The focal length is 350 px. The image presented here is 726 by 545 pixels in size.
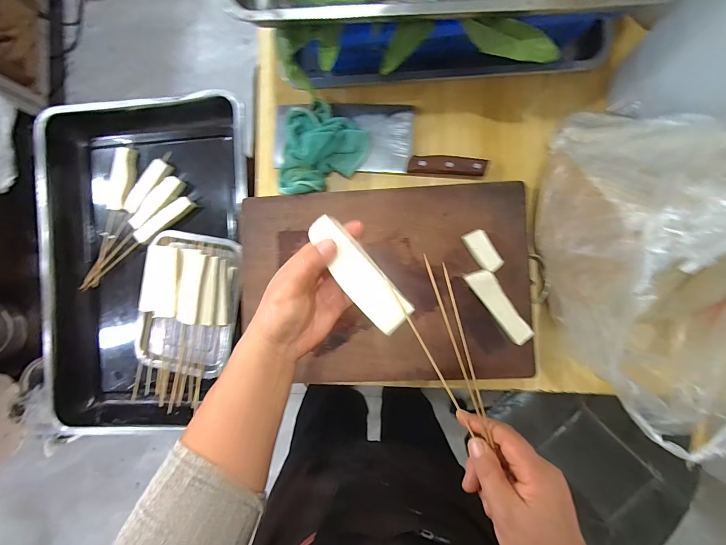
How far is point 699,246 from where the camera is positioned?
35.5 centimetres

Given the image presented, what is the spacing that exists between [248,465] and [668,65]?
66.5 centimetres

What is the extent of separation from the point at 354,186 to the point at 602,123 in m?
0.366

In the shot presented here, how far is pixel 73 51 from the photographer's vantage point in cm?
135.6

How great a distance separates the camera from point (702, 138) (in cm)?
39.6

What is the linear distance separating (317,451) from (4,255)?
117.8 cm

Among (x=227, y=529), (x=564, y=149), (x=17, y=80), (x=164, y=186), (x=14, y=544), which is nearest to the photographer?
(x=227, y=529)

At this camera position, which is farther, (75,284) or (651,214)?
(75,284)

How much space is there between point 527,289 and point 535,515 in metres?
0.322

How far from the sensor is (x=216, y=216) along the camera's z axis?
66.2 cm

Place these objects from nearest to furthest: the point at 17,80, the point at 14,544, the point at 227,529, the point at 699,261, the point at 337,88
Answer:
1. the point at 227,529
2. the point at 699,261
3. the point at 337,88
4. the point at 17,80
5. the point at 14,544

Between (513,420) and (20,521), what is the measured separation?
1896 millimetres

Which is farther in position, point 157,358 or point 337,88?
point 157,358

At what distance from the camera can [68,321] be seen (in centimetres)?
66.8

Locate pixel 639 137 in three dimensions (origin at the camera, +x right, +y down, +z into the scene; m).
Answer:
(0.336, -0.165, 0.431)

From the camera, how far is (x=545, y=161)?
55.8 centimetres

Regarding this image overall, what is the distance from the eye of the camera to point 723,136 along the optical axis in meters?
0.389

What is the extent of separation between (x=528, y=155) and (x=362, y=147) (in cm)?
26.4

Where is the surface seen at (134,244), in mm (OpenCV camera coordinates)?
(-453, -55, 679)

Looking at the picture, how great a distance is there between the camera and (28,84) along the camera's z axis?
120.1 cm

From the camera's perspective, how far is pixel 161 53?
1.451 metres

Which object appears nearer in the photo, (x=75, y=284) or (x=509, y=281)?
(x=509, y=281)

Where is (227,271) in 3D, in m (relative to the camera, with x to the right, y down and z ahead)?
(-0.247, -0.003, 0.628)
